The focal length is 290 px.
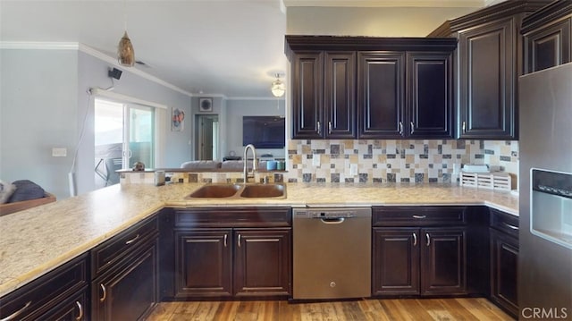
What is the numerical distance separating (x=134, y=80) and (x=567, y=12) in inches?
235

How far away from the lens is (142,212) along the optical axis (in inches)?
73.6

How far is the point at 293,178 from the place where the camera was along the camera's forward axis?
304cm

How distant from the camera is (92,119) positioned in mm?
4438

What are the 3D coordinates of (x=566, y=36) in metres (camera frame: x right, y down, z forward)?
(1.77, -0.79, 1.84)

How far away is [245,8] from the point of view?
2959mm

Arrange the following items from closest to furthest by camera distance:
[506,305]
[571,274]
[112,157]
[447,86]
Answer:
1. [571,274]
2. [506,305]
3. [447,86]
4. [112,157]

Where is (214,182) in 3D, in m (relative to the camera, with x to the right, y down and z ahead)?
(-0.73, 0.23, 3.00)

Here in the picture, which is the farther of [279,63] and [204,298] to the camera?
[279,63]

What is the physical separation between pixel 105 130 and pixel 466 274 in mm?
5613

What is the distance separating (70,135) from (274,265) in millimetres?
3731

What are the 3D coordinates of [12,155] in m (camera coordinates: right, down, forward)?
(-3.89, -0.08, 4.12)

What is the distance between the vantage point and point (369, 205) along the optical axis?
7.36 ft

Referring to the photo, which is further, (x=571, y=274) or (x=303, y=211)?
(x=303, y=211)

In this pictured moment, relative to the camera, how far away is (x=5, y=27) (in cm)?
351

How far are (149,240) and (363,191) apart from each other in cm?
175

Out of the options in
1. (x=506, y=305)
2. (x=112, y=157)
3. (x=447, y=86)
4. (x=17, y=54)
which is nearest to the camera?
(x=506, y=305)

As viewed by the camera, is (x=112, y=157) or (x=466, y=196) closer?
(x=466, y=196)

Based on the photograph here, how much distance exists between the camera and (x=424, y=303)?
2.29m

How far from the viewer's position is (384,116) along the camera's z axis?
2650mm

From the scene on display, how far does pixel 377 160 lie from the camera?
302 cm

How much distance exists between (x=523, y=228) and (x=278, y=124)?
7480 mm

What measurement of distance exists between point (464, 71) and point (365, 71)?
0.82 meters
